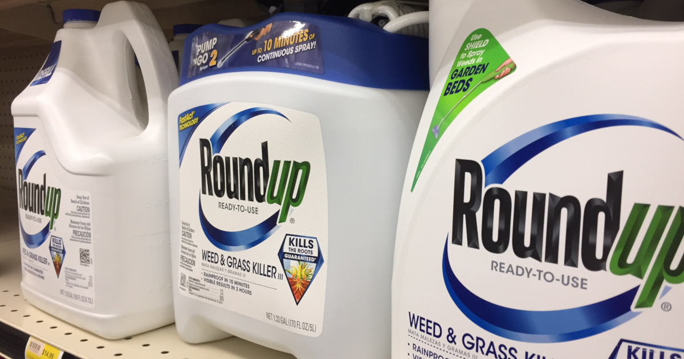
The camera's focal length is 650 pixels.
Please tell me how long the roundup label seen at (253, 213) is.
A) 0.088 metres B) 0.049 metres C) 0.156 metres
C

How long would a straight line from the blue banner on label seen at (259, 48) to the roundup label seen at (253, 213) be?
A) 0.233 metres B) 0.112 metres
B

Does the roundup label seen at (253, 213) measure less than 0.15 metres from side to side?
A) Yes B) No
A

